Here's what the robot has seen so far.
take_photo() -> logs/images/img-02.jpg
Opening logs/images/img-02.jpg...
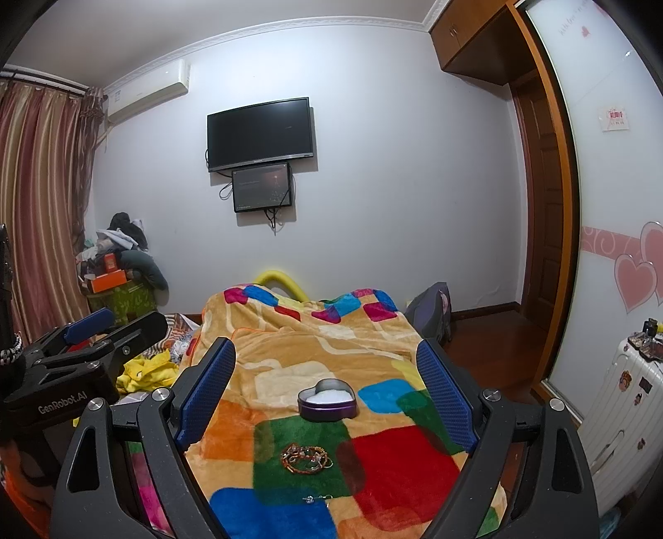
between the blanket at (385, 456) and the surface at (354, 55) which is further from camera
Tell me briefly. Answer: The surface at (354, 55), by depth.
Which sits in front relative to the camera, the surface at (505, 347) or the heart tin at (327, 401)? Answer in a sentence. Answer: The heart tin at (327, 401) is nearer the lens.
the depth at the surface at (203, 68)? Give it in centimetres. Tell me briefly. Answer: Close to 137 cm.
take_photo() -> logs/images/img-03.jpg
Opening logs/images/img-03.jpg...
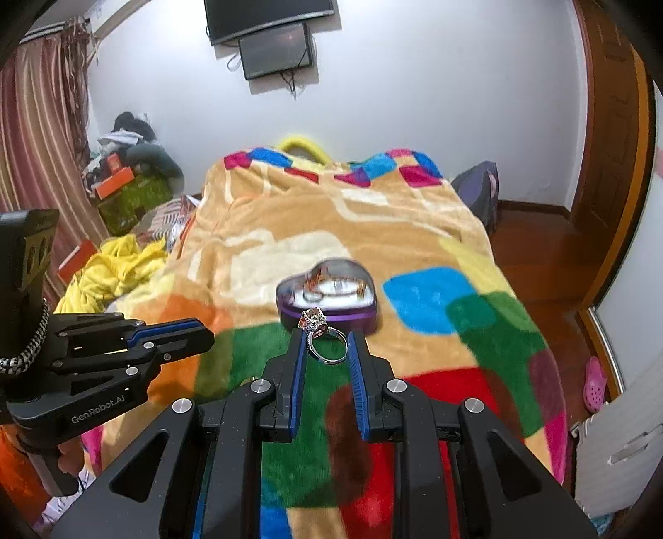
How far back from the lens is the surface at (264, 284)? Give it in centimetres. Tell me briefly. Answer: Close to 33 cm.
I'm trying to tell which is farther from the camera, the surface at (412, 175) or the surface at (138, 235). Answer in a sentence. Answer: That's the surface at (138, 235).
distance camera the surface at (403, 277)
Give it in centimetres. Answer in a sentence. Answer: I'd estimate 30 cm.
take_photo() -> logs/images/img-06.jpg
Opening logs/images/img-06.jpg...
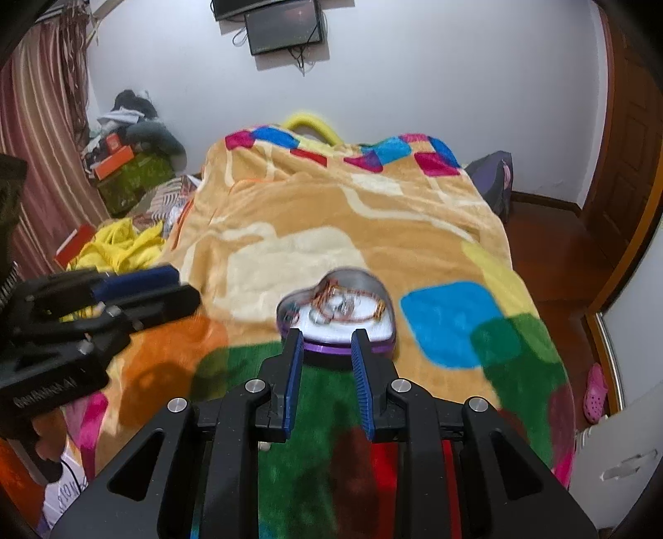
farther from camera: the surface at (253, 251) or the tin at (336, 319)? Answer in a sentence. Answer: I think the surface at (253, 251).
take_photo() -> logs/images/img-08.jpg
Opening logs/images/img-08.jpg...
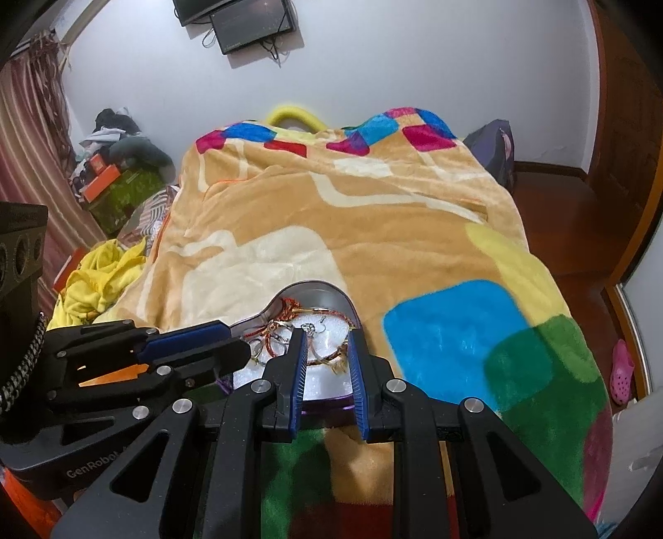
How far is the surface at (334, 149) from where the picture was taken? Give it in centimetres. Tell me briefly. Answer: 64 cm or so.
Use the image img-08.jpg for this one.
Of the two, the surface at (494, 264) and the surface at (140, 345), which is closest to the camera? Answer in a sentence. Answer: The surface at (140, 345) is closest.
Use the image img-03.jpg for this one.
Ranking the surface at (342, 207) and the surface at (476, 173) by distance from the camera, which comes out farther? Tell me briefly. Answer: The surface at (476, 173).
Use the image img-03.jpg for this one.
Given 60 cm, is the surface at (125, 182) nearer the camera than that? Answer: No
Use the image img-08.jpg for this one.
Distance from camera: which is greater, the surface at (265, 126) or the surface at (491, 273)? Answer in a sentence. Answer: I think the surface at (265, 126).
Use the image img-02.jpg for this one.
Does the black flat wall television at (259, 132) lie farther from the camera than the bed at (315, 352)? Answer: Yes
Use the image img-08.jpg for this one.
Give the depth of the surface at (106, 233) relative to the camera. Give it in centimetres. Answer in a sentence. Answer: The camera is 137 cm from the surface at (106, 233).
